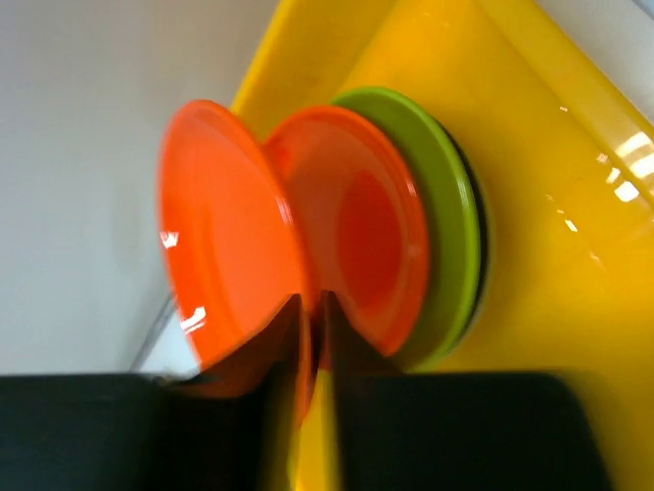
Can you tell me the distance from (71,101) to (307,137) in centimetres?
17.3

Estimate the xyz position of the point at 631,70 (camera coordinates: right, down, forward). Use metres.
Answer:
(0.116, -0.069, 0.154)

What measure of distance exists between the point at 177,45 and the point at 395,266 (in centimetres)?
20.6

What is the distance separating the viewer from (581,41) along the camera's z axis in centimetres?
16.6

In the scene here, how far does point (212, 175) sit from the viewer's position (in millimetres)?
187

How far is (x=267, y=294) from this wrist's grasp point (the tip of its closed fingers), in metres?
0.037

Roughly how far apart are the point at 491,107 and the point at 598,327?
0.110m

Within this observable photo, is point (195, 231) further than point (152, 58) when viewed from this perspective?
No

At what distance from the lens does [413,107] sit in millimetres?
180

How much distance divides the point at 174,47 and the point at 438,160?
19.8 cm

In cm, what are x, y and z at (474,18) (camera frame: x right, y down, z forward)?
(7.2, -11.3, 19.7)

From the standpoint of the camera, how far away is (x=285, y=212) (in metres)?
0.117

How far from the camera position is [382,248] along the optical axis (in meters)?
0.194

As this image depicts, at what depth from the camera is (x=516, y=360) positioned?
19.3 cm

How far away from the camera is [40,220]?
0.346m

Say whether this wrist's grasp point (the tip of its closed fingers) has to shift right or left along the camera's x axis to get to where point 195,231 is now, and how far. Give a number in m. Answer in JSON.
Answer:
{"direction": "left", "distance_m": 0.065}

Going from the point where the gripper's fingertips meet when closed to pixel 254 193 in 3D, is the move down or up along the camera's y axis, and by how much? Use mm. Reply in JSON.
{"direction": "up", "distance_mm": 42}

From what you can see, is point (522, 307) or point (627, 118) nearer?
point (627, 118)

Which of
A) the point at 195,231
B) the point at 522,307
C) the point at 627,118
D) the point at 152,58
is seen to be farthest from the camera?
the point at 152,58

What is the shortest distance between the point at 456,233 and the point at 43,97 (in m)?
0.266

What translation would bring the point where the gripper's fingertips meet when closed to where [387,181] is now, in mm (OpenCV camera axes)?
(32, -50, 36)

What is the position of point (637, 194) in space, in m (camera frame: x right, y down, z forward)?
(0.117, -0.020, 0.152)

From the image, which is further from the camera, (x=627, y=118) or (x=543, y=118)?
(x=543, y=118)

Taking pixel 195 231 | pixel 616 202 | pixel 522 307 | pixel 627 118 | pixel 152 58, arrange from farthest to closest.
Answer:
pixel 152 58 → pixel 195 231 → pixel 522 307 → pixel 616 202 → pixel 627 118

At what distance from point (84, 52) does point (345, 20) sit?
15.9cm

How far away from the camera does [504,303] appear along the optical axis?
195 mm

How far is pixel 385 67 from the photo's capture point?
9.50 inches
